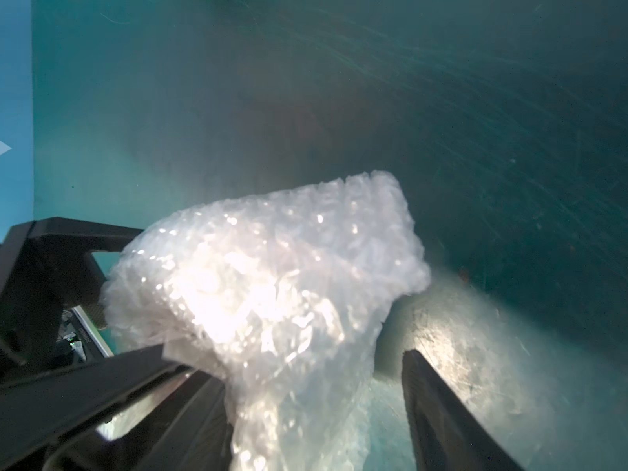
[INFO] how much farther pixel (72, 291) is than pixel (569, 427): 34 mm
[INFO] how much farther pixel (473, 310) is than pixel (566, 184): 21 mm
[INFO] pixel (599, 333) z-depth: 102 mm
